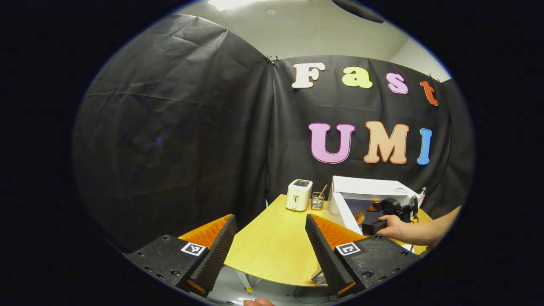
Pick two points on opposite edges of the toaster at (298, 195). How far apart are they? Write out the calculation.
Physical span ≈ 13.3 cm
Opposite edges: (286, 194), (311, 196)
Span in the image = √((311 - 286)² + (196 - 194)²) = 25 px
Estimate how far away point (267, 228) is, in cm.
52.6
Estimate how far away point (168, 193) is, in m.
0.393
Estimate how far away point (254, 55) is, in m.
0.742
